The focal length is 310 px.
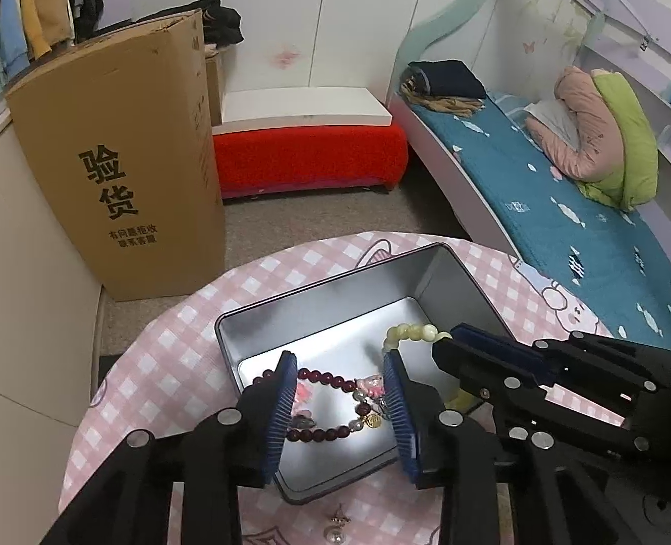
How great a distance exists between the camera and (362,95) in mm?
1213

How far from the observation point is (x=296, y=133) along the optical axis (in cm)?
103.4

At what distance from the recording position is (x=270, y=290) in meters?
0.234

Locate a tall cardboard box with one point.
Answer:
[129,170]

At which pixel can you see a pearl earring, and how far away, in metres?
(334, 536), 0.138 metres

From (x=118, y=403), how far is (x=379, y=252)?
0.789 ft

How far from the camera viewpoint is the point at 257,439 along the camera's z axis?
0.073 metres

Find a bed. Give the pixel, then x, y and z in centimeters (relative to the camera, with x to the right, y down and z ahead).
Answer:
(543, 196), at (72.9, -27.5, 90.0)

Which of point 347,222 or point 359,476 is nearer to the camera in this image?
point 359,476

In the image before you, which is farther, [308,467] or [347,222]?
[347,222]

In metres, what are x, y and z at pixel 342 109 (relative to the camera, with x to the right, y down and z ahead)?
(0.023, -0.632, 1.093)

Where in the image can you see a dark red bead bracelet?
[321, 377]

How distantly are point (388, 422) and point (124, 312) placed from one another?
1092 millimetres

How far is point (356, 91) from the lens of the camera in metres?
1.235

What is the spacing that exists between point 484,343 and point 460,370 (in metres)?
0.021

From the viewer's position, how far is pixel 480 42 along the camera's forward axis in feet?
3.618

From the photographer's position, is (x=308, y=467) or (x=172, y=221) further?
(x=172, y=221)

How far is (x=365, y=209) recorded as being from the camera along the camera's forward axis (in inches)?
53.00

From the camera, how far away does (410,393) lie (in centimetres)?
9.3

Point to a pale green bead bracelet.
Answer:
(407, 334)

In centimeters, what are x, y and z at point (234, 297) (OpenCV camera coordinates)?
(-7.6, 1.8, 22.7)

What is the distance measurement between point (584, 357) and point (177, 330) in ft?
0.824

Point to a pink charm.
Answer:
(372, 385)
